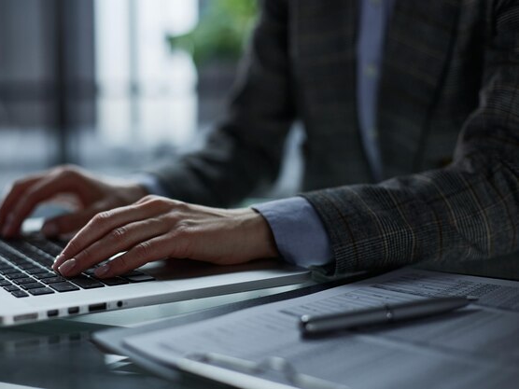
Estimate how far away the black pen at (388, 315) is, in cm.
47.4
